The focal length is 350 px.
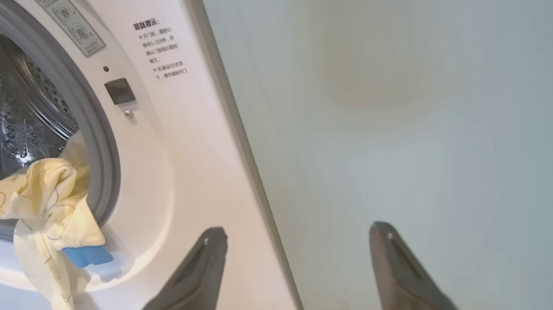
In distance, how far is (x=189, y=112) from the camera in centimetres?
33.1

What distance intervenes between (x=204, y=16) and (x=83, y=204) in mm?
283

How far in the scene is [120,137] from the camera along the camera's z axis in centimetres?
37.8

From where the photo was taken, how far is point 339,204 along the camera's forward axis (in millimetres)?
364

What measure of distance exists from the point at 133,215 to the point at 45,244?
0.136 m

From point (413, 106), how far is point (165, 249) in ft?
1.074

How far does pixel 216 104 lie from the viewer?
1.065 ft

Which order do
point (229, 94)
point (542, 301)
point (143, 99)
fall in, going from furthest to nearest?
point (542, 301) → point (143, 99) → point (229, 94)

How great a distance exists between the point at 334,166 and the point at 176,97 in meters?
0.160

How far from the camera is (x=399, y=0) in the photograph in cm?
26.5

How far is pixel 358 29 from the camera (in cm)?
27.8

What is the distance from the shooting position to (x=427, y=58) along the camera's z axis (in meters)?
0.283

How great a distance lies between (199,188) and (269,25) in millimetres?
182

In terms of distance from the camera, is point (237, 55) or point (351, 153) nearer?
point (237, 55)

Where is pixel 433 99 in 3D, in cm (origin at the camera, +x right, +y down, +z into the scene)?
(13.7, -4.8, 29.8)

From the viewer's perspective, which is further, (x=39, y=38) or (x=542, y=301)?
(x=542, y=301)

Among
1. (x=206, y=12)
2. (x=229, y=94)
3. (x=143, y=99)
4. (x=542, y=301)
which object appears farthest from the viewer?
(x=542, y=301)

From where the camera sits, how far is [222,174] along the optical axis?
1.186 ft

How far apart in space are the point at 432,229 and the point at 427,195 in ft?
0.157

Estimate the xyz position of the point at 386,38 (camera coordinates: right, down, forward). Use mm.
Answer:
(88, -92, 278)

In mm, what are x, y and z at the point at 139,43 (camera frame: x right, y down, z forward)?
(-113, -92, 304)

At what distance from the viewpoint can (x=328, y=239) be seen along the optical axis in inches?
15.40

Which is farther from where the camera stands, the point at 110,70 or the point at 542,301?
the point at 542,301
